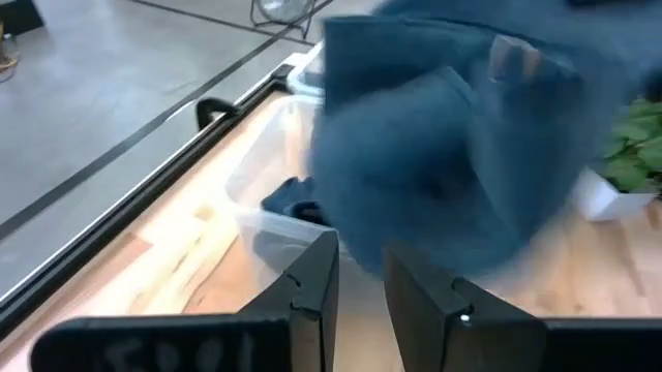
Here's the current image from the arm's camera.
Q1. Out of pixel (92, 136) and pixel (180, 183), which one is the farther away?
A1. Pixel (92, 136).

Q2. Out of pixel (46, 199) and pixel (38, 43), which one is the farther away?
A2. Pixel (38, 43).

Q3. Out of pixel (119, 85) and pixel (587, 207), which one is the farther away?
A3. Pixel (119, 85).

